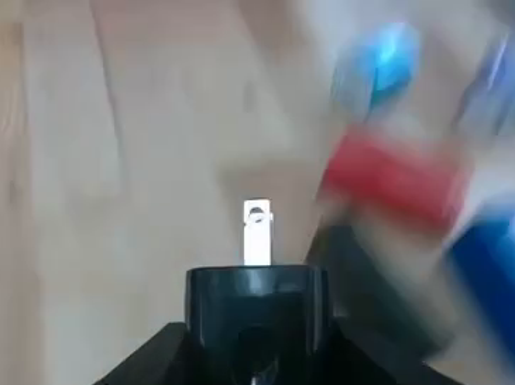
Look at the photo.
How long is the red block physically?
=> Tip to tip, the red block measures about 6.1 centimetres.
